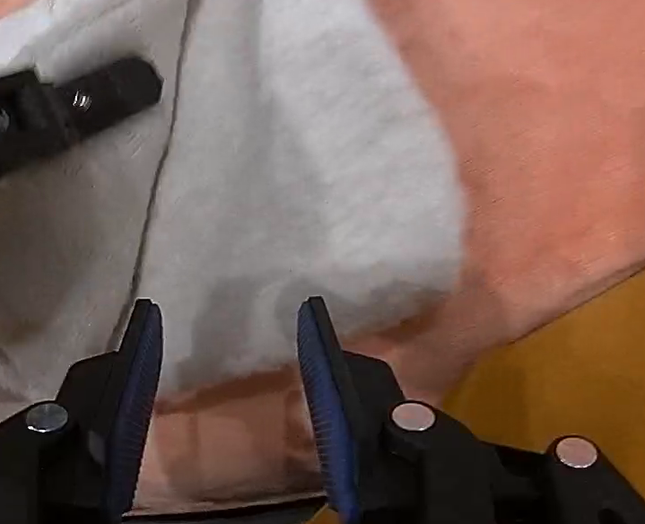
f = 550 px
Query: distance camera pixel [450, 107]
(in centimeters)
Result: 18.5 centimeters or so.
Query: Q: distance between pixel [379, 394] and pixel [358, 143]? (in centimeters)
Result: Somewhere around 8.5 centimeters.
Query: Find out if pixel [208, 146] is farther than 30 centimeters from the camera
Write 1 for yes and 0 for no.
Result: 0
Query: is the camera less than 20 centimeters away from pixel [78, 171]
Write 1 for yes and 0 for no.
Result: 1
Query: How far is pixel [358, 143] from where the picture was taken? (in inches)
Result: About 6.2 inches from the camera.
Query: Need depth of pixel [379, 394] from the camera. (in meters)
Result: 0.094 meters, roughly.
